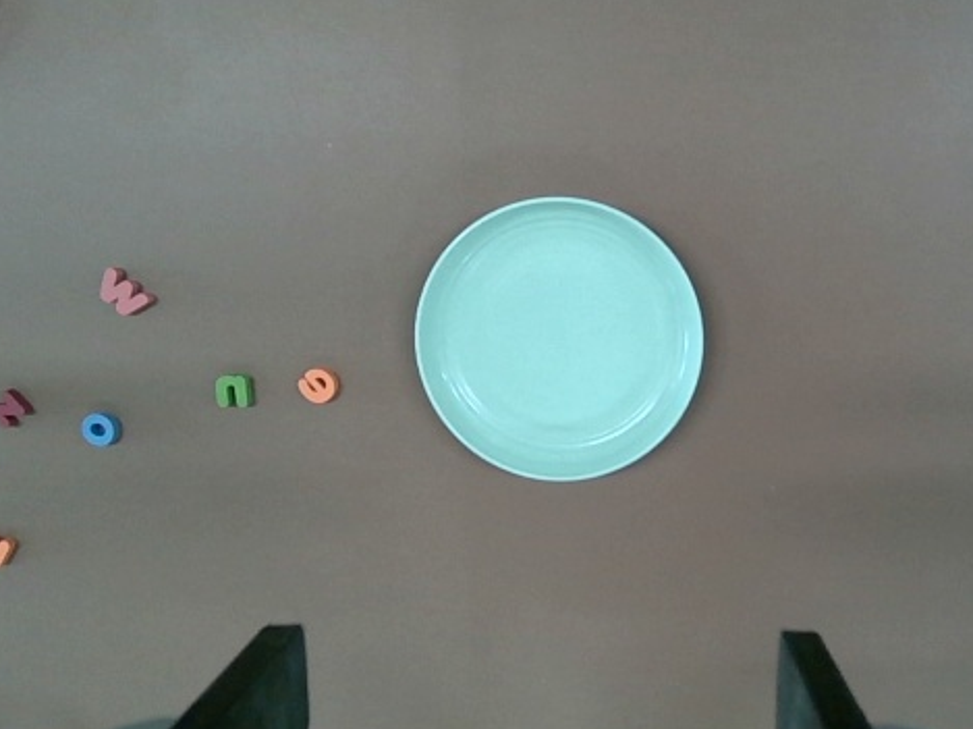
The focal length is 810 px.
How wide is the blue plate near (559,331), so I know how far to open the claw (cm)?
19.9 centimetres or so.
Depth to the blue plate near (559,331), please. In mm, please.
It's about 572 millimetres away.
